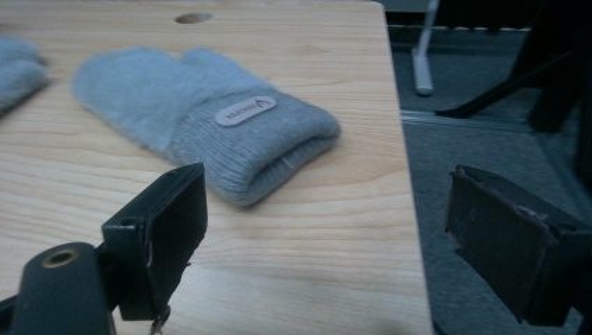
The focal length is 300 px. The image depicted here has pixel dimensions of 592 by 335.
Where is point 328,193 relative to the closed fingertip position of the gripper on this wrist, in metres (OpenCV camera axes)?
(0.009, 0.005, 0.052)

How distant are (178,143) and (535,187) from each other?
1075 mm

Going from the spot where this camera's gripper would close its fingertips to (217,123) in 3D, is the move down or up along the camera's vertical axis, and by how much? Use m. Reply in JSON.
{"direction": "up", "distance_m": 0.032}

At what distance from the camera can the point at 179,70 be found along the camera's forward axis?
20.2 cm

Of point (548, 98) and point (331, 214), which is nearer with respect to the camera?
point (331, 214)

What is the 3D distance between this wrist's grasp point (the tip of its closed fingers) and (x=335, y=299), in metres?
0.047

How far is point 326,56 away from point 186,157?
191 millimetres

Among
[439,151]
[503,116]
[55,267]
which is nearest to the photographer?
[55,267]

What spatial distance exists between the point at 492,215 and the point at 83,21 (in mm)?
521

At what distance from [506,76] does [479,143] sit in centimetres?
60.6

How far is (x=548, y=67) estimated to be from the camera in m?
0.965

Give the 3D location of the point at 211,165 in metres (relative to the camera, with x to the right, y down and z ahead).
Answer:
(-0.040, -0.001, 0.146)

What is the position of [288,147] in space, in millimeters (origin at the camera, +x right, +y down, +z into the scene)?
(-3, -11, 156)

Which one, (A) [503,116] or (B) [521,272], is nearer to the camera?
(B) [521,272]

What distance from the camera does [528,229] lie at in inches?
2.55

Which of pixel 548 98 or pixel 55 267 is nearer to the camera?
pixel 55 267

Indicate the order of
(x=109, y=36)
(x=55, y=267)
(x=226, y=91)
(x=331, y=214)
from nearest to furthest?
(x=55, y=267) → (x=331, y=214) → (x=226, y=91) → (x=109, y=36)

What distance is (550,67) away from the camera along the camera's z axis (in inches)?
37.83

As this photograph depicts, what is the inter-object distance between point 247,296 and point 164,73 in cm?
15.3

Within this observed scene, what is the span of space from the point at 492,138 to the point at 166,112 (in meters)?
1.189

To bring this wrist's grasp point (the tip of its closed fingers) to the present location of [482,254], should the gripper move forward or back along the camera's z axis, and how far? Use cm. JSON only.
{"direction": "back", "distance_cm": 3.3}

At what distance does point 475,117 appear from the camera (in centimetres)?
116.9

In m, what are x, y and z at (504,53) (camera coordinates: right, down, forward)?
(1.115, -0.609, 1.596)

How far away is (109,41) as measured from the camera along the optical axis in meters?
0.352

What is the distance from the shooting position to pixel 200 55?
0.813 ft

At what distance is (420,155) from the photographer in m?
1.020

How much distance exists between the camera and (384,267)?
0.132 metres
